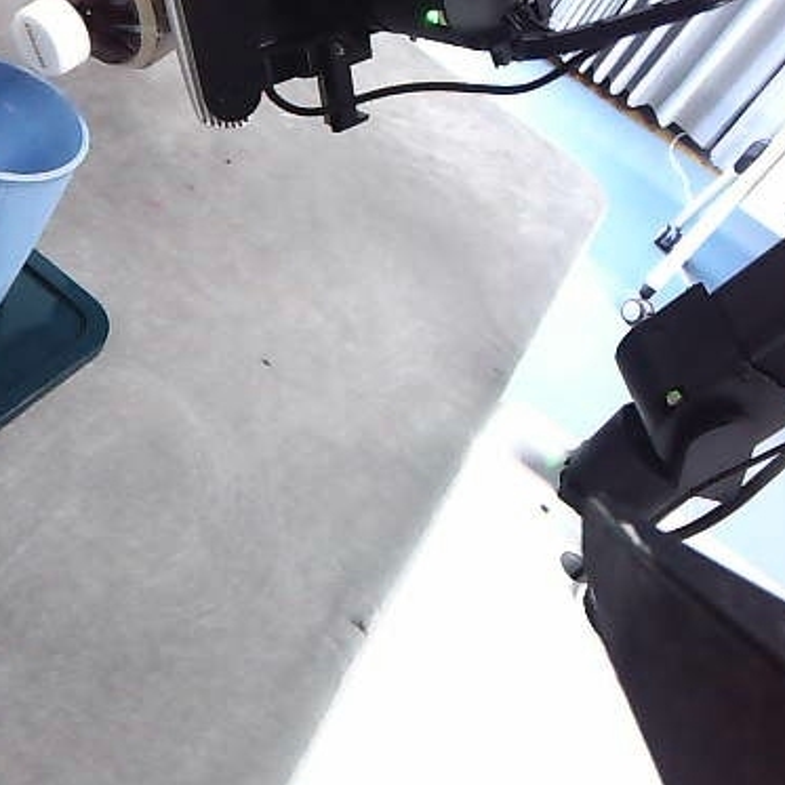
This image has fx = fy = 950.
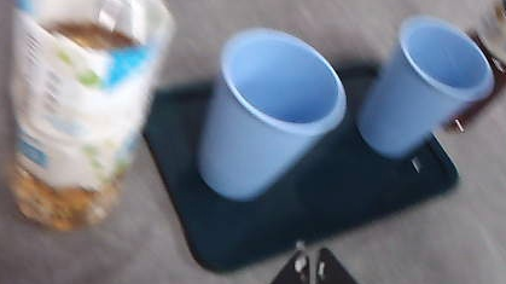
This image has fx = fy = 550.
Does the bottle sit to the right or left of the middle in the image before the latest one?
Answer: Left
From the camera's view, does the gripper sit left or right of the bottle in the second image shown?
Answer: Right
